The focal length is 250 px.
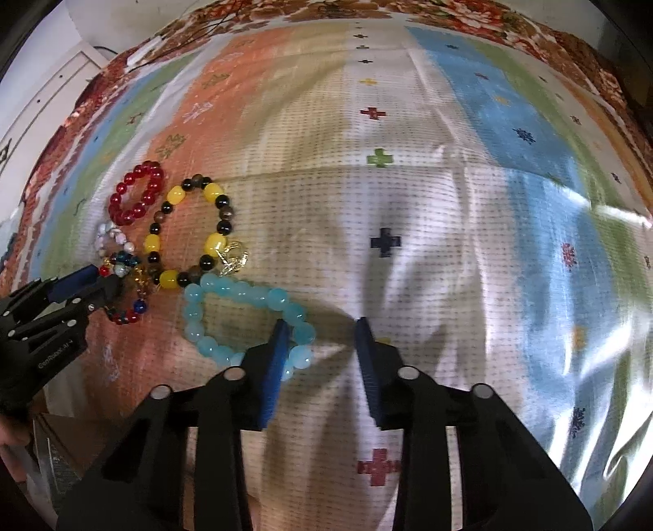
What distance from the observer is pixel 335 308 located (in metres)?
0.121

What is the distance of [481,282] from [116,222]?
278 millimetres

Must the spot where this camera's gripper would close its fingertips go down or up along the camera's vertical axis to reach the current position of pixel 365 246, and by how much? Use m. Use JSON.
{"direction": "up", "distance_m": 0.047}

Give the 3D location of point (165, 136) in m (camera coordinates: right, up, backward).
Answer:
(-0.173, 0.142, -0.203)

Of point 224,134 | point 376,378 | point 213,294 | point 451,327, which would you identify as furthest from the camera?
point 224,134

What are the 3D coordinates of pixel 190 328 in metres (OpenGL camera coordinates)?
(-0.076, -0.034, -0.124)

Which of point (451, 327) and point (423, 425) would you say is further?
point (451, 327)

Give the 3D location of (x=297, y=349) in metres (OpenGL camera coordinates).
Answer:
(-0.013, -0.039, -0.115)

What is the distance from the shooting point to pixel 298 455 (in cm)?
9.6

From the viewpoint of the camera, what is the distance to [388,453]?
0.091 m

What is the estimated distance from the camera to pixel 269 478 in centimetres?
9.2

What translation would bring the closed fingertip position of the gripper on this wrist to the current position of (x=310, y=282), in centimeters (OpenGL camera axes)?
(-0.9, 2.9, 0.3)

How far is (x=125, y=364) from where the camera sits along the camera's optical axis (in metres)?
0.120

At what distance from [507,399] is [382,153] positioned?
164 millimetres

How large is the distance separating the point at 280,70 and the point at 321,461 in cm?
34.6

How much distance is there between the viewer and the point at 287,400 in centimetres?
10.8

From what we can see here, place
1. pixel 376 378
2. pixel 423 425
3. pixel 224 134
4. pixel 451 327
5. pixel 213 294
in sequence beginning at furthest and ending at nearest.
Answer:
pixel 224 134 > pixel 213 294 > pixel 451 327 > pixel 376 378 > pixel 423 425

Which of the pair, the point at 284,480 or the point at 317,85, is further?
the point at 317,85

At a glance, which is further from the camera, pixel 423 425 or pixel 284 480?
pixel 284 480

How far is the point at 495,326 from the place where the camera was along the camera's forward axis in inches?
4.19

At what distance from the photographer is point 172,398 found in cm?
6.2

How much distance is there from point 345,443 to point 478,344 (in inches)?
3.18

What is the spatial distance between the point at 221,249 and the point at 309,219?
54mm

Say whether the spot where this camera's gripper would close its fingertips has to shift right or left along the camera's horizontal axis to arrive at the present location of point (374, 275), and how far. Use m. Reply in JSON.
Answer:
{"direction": "right", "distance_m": 0.023}

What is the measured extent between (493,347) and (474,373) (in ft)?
0.057

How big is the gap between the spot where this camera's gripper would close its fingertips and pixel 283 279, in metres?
0.038

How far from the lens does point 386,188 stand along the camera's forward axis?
0.452 feet
